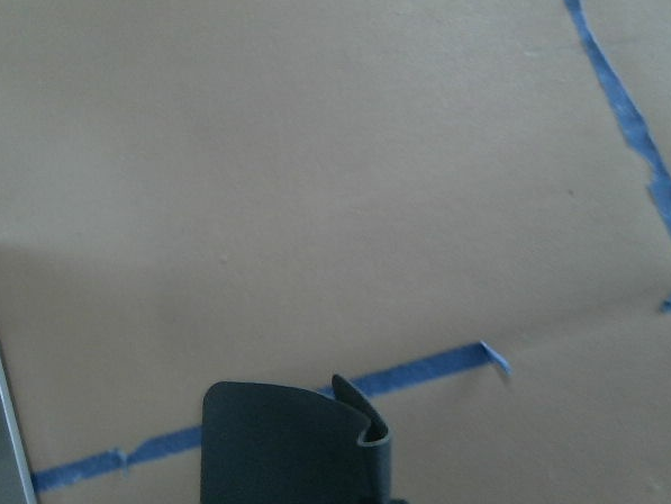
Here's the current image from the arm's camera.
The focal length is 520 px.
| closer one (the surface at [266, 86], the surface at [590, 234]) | surface at [590, 234] |
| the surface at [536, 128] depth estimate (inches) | 9.4 |
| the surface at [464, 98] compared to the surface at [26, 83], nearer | surface at [464, 98] |
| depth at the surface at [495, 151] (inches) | 9.4 |
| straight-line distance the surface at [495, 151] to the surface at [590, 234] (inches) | 2.2 |
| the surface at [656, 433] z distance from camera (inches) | 8.1 |
